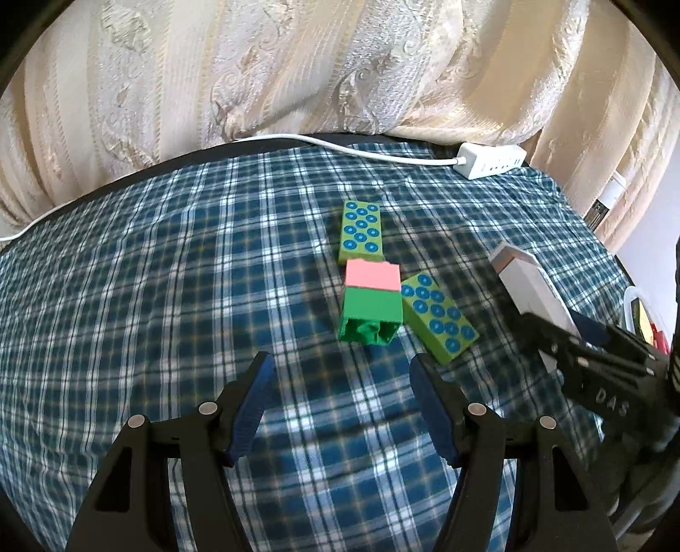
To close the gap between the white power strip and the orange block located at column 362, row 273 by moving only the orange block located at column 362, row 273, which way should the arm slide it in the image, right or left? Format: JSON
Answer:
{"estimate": "right"}
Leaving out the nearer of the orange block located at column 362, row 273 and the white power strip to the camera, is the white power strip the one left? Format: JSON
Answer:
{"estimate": "yes"}
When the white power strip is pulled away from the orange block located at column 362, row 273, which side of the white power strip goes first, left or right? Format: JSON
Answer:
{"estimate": "right"}
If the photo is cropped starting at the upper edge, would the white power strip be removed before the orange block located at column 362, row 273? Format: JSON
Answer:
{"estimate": "yes"}
